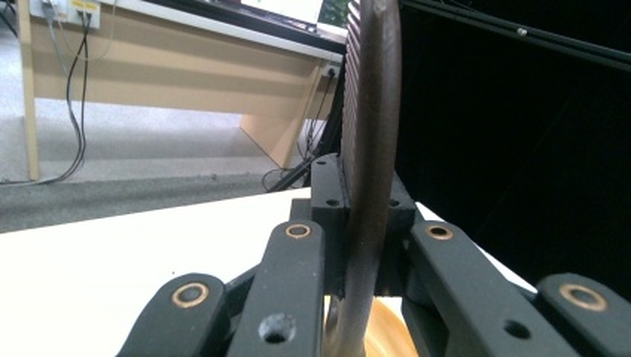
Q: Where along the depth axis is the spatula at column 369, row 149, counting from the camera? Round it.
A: 0.07 meters from the camera.
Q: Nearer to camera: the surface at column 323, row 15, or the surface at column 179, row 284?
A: The surface at column 179, row 284, it seems.
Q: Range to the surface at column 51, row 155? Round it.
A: 1.36 meters or so.
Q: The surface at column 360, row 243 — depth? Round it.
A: The depth is 0.08 meters.
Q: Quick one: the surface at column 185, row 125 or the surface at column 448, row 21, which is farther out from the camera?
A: Looks like the surface at column 185, row 125.
